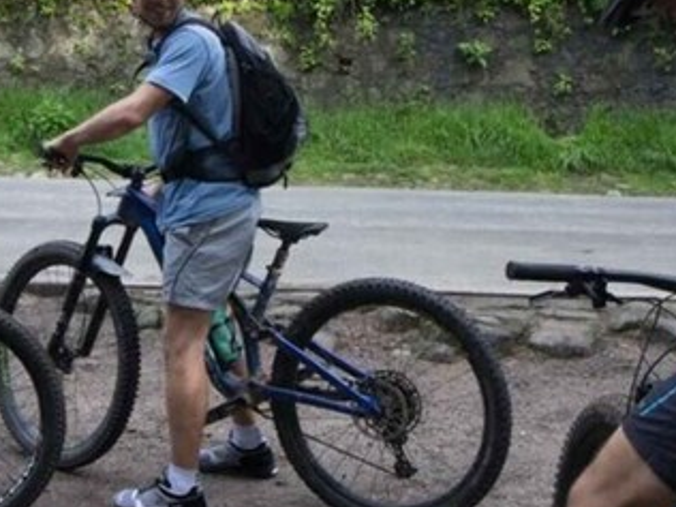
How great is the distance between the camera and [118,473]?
5.40 m

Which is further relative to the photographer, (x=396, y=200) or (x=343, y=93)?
(x=343, y=93)

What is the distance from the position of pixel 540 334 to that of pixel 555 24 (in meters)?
9.17

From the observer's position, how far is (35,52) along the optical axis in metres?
15.8

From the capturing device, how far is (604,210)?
11897 mm

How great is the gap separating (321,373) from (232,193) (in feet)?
2.46

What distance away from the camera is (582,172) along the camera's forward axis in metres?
13.9

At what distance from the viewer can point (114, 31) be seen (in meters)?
15.9

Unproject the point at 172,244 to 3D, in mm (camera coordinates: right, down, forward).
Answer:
(-553, -29, 4723)

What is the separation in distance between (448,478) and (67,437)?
146 centimetres

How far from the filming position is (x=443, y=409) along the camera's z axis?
5.00 metres

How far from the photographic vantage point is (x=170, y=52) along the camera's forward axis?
178 inches

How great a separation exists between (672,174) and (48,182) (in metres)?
5.91

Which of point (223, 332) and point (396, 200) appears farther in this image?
point (396, 200)

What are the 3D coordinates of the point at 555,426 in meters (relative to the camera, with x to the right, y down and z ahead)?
(0.91, 0.73, 6.16)

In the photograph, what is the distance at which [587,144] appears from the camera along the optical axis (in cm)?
1436

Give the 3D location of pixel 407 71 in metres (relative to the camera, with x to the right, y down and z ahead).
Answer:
(0.75, -2.00, 15.76)

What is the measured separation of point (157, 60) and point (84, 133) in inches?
13.0

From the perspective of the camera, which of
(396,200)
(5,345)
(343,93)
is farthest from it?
(343,93)

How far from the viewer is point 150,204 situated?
5.12 metres

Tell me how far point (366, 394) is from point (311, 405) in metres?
0.20

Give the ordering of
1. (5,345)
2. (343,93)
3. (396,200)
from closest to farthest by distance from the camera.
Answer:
(5,345) → (396,200) → (343,93)
